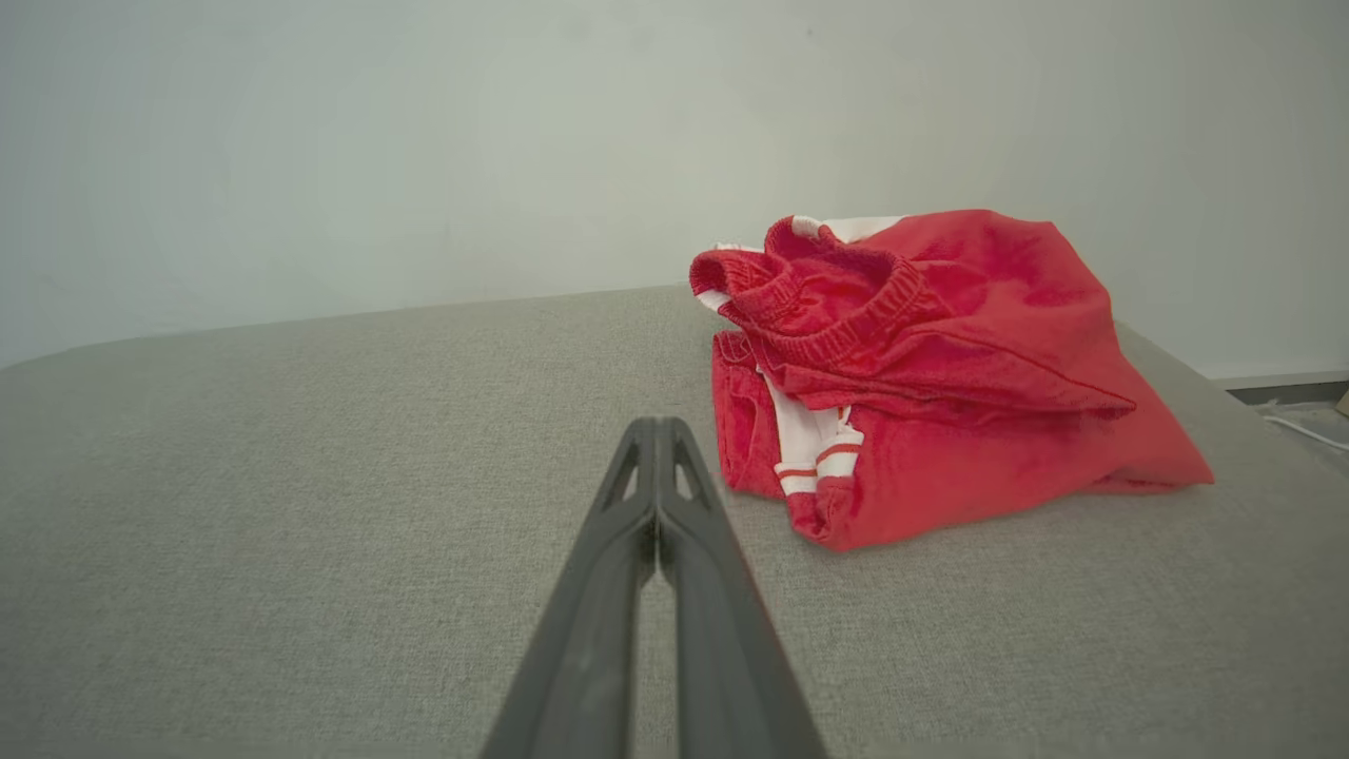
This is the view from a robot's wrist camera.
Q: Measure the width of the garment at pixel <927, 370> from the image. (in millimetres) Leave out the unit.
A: 185
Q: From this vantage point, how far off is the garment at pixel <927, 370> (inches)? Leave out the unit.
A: 8.8
